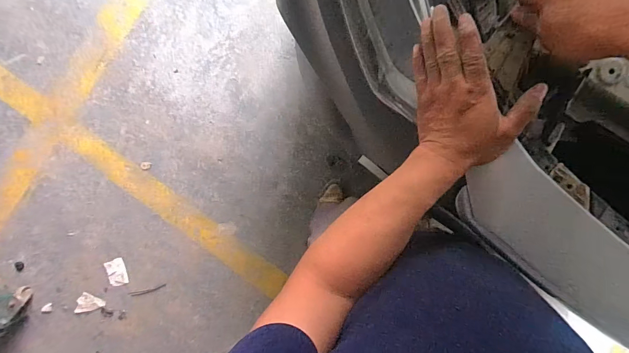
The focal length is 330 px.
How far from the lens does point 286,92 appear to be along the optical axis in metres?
1.302

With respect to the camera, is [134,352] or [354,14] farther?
[134,352]

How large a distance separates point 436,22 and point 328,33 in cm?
19.7

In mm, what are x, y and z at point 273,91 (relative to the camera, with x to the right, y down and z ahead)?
(-162, -334, 1303)

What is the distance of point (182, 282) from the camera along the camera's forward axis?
1.376 metres

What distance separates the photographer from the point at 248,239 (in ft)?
4.452

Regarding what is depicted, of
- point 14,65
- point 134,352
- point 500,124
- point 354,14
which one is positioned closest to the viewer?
point 500,124

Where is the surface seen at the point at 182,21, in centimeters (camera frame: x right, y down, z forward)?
(-50.7, -59.7, 127.2)

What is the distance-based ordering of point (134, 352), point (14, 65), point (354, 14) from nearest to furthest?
1. point (354, 14)
2. point (14, 65)
3. point (134, 352)

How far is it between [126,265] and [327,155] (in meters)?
0.959

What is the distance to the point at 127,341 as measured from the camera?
1.415 meters

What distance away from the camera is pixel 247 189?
1350 millimetres

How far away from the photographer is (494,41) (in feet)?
1.214

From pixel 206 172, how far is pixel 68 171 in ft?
1.849

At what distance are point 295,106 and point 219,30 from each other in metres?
0.411

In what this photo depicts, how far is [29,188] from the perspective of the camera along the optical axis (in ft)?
4.301

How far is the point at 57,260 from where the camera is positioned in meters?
1.388

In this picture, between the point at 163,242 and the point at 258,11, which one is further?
the point at 163,242

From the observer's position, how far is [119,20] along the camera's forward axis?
127.1 cm

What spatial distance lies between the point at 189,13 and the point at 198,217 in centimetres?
79.5

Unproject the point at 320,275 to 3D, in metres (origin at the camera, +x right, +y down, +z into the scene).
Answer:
(0.007, 0.107, 0.359)

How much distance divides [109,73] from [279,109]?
661 millimetres

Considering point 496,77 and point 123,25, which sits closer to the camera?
point 496,77
